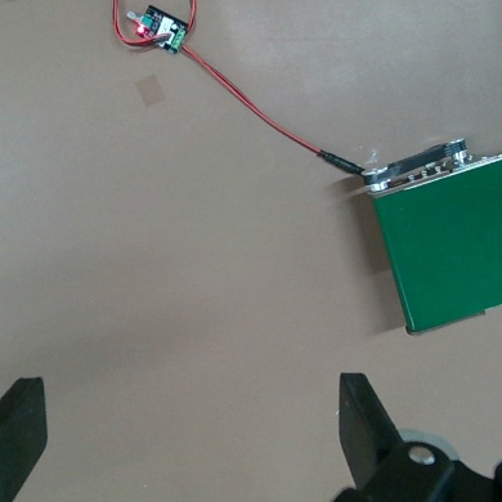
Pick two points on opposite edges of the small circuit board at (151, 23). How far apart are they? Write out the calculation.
Actual span ~ 6.6 cm
Edge pixels: (128, 12), (183, 40)
Span in the image = sqrt((183 - 128)**2 + (40 - 12)**2) = 62 px
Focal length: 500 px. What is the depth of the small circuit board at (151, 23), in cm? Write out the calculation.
Depth = focal length * actual span / span in the image = 500 * 6.6 / 62 = 53.2 cm
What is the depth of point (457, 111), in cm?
56.2
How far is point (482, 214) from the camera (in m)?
0.51
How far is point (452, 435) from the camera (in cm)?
60.8
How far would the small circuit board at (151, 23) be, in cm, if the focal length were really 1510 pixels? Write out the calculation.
Depth = focal length * actual span / span in the image = 1510 * 6.6 / 62 = 160.7 cm
